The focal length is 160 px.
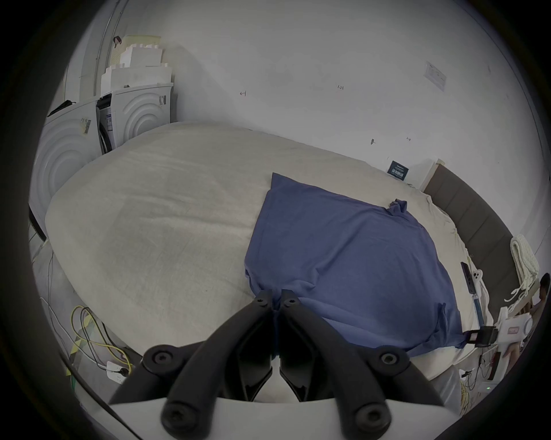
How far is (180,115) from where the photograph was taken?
1060 millimetres

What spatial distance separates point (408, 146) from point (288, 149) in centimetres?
96.1

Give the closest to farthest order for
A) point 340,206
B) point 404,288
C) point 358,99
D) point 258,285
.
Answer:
point 258,285
point 404,288
point 340,206
point 358,99

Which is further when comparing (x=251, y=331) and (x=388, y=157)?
(x=388, y=157)

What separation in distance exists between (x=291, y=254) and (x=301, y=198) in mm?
191

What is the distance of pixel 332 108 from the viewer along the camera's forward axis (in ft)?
2.888

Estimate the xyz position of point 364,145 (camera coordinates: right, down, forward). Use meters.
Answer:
(0.635, -0.538, 0.981)

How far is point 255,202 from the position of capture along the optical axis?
38.9cm

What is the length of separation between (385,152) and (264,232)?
3.851 feet

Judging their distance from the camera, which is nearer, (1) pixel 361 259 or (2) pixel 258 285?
(2) pixel 258 285

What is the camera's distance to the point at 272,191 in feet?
1.397

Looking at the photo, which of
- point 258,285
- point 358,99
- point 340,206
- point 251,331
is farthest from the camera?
point 358,99

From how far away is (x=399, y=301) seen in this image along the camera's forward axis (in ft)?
0.827

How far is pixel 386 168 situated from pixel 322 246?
3.693 ft

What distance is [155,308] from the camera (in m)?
0.171

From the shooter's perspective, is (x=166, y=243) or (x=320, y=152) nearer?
(x=166, y=243)

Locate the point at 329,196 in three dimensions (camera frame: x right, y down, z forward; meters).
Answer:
(0.166, -0.076, 0.484)

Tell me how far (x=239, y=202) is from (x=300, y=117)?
923 mm

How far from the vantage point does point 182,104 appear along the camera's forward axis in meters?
1.000

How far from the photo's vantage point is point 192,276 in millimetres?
226

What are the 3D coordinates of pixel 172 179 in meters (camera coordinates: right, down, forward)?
(-0.297, -0.118, 0.394)

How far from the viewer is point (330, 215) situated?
411 mm

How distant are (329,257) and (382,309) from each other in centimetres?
15.4
